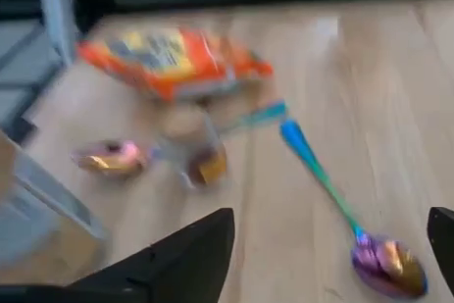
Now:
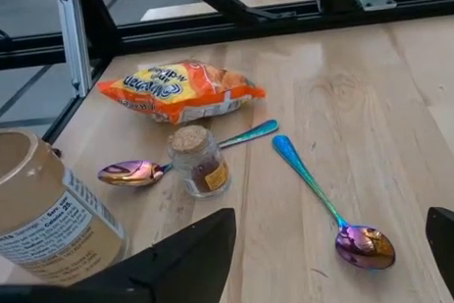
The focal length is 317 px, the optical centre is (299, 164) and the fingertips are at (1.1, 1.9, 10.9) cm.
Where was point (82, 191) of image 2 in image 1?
[45, 183]
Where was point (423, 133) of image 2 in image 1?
out of view
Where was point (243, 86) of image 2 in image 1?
[249, 62]
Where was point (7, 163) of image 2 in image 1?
out of view
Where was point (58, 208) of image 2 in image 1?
[5, 206]
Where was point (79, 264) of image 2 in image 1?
[39, 271]
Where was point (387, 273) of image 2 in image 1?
out of view
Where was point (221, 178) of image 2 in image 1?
[218, 170]
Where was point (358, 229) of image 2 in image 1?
[382, 245]
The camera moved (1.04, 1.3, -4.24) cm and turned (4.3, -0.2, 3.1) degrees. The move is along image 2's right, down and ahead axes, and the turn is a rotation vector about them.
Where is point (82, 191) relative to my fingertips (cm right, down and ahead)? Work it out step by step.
In image 1: (45, 183)
Lens distortion: small
Without the rotation = (45, 183) rotated by (-4.3, 0.2, -3.1) degrees = (47, 221)
Disparity in x = 47 - 82 = -35 px
Pixels from centre = 47 - 299 = -252 px
Depth = (focal length × move right - pixels from centre × move ahead) / disparity = (317 × 1.04 - (-252) × (-4.24)) / (-35) = (329.68 - 1068.48) / (-35) = -738.8 / (-35) = 21.1 cm
Right of the camera ≈ -14.6 cm
Down from the camera ≈ 1.8 cm
From the fingertips = (right, down, depth) - fingertips = (-14.6, 1.8, 21.1) - (1.1, 1.9, 10.9) = (-15.7, -0.1, 10.2) cm
Between the fingers? no
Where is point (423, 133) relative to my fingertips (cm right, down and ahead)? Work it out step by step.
In image 1: out of view, so can't triangulate
Depth by eye ≈ 30.8 cm
Right of the camera = (x - centre x) × depth / focal length = (423 - 299) × 30.8 / 317 = 12.0 cm
Down from the camera = (y - centre y) × depth / focal length = (133 - 164) × 30.8 / 317 = -3.0 cm
From the fingertips = (right, down, depth) - fingertips = (12.0, -3.0, 30.8) - (1.1, 1.9, 10.9) = (10.9, -4.9, 19.9) cm
Between the fingers? no
